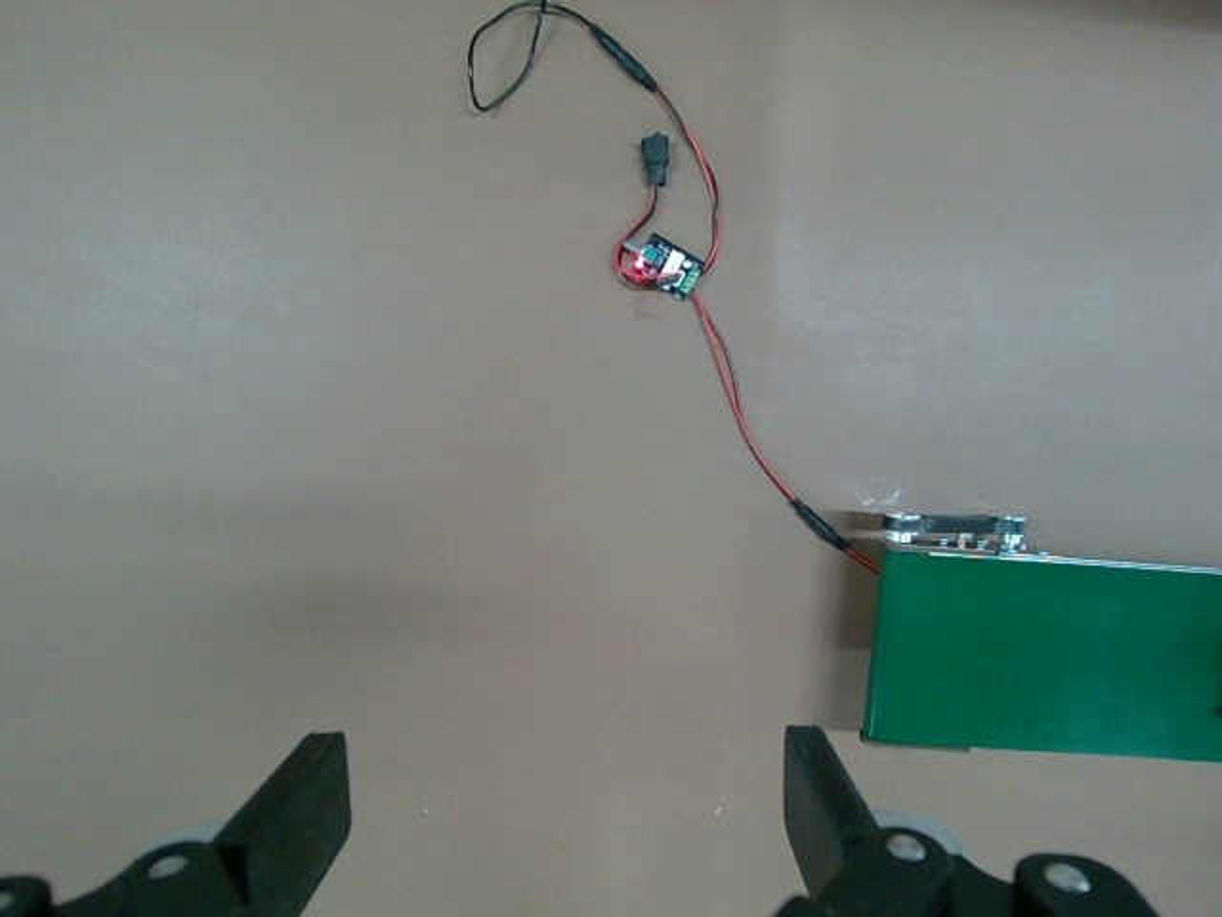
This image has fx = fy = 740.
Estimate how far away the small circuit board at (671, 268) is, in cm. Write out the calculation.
Real span ~ 5.0 cm
Opposite edges: (639, 250), (694, 282)
Apparent span = sqrt((694 - 639)**2 + (282 - 250)**2) = 64 px
Depth = focal length * real span / apparent span = 740 * 5.0 / 64 = 57.8 cm
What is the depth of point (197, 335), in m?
0.59
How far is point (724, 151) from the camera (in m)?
0.58
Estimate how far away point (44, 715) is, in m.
0.62
